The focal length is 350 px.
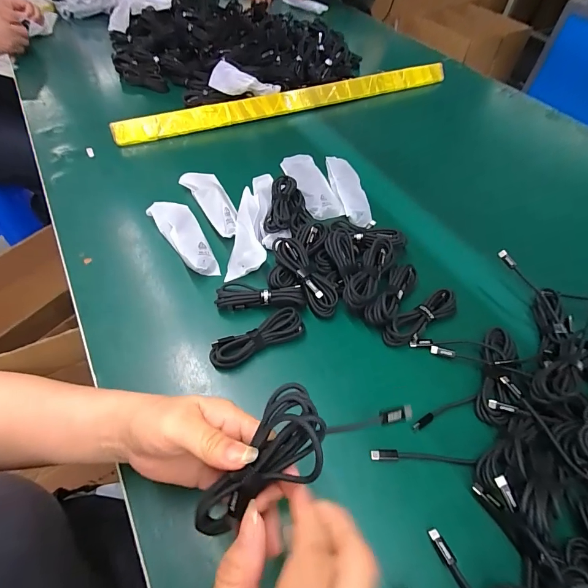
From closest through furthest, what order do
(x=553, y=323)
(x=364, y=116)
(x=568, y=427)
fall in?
(x=568, y=427) < (x=553, y=323) < (x=364, y=116)

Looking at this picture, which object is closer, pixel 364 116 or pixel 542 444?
pixel 542 444

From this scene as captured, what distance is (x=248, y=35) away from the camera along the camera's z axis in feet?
2.667

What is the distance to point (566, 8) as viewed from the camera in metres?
1.787

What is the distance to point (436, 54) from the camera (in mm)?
985

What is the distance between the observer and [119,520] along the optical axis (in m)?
0.375

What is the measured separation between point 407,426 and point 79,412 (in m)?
0.297

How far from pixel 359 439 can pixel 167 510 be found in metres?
0.188

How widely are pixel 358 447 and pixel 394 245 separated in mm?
260

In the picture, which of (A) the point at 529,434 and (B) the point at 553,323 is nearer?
(A) the point at 529,434

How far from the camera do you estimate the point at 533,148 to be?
2.424ft

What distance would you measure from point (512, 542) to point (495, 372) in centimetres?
15.0

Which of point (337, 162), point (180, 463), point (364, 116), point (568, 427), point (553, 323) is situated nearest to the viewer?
point (180, 463)

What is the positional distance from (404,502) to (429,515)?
0.023m

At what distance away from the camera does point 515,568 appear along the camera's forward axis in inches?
11.32

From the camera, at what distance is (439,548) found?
11.47 inches

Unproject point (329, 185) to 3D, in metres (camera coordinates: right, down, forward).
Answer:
(0.058, -0.177, 0.566)

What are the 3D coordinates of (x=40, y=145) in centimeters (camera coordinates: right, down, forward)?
(-46.7, -27.3, 63.8)

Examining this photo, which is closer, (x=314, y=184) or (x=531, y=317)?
(x=531, y=317)

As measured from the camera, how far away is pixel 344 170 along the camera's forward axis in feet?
1.887

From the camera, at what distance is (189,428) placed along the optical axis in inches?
8.72

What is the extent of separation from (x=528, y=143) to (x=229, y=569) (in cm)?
91.4

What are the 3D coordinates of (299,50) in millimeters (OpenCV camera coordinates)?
(13, -552, 785)
